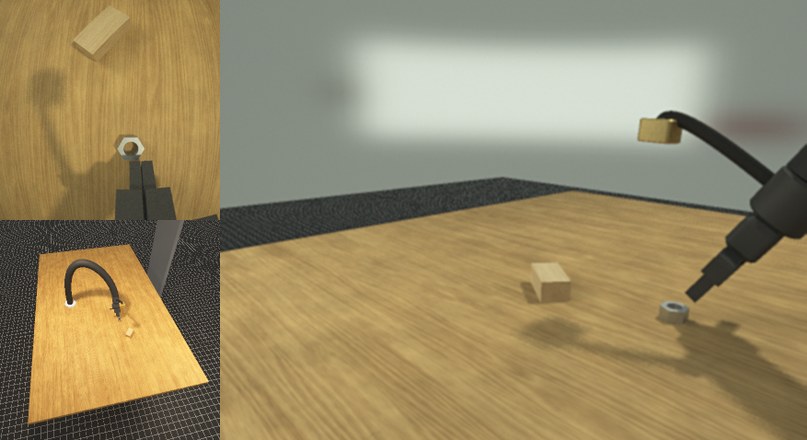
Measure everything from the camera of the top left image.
To be level with the block, the gripper must still advance 8.3 cm.
Counting only the direction the gripper points, the nut is ahead of the jaw tips by 1.8 cm.
The in-plane displacement between the gripper axis and the block amounts to 4.1 cm left and 11.8 cm up.
I need to move sideways to line up with the nut, and the move is 0.9 cm left.
